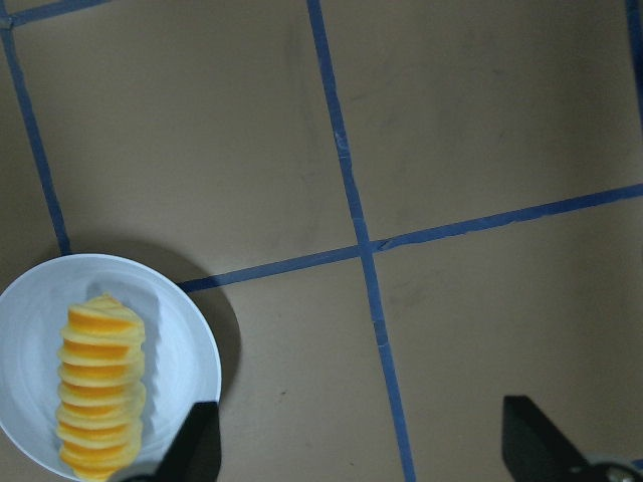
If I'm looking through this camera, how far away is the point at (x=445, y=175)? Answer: Roughly 378 millimeters.
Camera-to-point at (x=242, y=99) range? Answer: Roughly 372 millimeters.
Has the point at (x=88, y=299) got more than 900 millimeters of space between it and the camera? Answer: Nope.
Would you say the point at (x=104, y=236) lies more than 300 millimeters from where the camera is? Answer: Yep.
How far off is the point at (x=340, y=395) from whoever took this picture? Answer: Roughly 405 millimeters.
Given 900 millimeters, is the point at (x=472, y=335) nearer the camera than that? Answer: Yep.
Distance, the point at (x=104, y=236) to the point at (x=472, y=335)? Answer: Roughly 322 millimeters.
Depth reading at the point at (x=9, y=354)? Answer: Roughly 393 millimeters.
